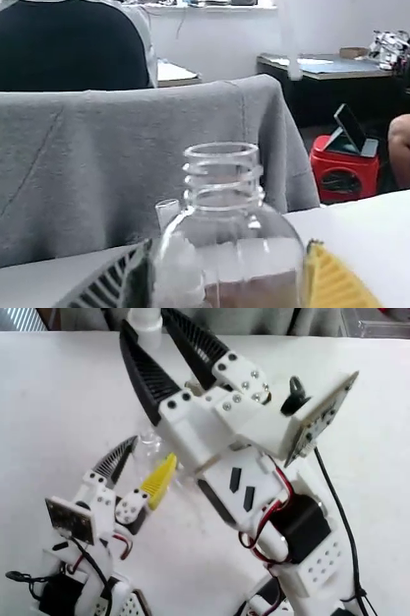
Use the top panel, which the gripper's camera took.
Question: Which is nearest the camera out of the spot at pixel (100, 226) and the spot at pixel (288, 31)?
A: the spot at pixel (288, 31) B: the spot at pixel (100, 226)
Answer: B: the spot at pixel (100, 226)

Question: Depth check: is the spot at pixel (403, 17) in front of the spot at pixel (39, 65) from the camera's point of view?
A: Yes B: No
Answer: B: No

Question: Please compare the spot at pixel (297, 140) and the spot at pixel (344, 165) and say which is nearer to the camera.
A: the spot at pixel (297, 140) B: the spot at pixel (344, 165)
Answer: A: the spot at pixel (297, 140)

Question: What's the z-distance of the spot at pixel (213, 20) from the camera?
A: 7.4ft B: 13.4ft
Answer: A: 7.4ft

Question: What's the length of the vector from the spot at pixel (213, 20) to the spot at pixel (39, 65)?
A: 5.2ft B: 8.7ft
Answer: A: 5.2ft

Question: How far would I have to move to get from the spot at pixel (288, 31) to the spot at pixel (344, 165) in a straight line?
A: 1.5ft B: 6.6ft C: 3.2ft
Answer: C: 3.2ft

